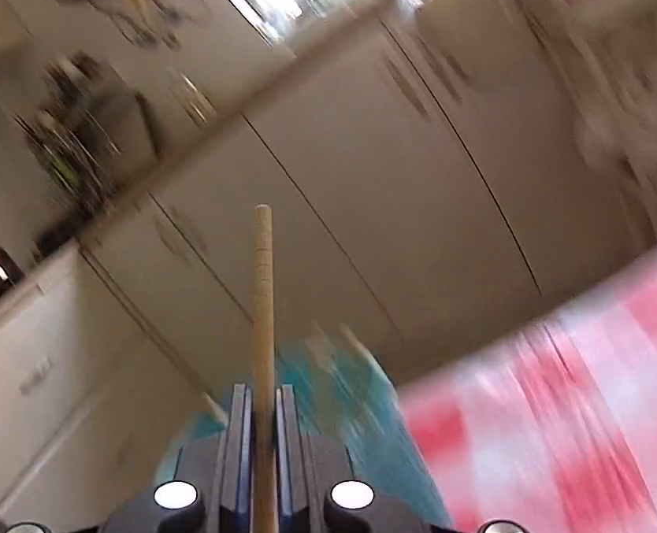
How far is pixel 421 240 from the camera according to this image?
1076 millimetres

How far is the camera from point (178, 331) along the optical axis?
4.844ft

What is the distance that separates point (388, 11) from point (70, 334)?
1200 mm

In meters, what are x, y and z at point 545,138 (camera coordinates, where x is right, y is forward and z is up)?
(0.429, 0.857, 0.249)

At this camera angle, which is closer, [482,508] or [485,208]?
[482,508]

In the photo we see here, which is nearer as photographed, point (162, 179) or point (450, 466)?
point (450, 466)

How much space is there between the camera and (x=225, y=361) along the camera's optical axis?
1.49 meters

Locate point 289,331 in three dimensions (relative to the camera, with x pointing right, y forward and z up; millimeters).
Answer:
(-108, 1341, -180)

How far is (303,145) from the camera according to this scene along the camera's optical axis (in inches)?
40.71

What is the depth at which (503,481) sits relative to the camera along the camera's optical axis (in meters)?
0.30

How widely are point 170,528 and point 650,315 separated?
386 millimetres

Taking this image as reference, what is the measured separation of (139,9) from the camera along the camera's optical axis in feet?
4.82

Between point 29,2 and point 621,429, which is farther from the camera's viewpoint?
point 29,2

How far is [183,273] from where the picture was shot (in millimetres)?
1337

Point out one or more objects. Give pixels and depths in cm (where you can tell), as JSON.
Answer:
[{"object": "teal cup", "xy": [364, 394], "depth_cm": 21.7}, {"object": "single wooden chopstick", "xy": [261, 292]}]

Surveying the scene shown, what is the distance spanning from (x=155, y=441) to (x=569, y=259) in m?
1.26

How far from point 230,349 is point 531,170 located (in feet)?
3.29

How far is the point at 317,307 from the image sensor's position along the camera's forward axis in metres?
1.27
